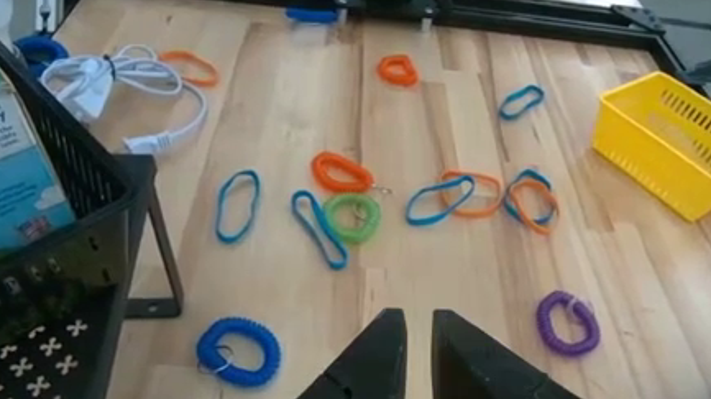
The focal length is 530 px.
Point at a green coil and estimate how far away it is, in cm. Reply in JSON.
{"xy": [352, 233], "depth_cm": 43.2}
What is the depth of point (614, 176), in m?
0.53
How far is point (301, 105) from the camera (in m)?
0.54
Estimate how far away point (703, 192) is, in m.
0.48
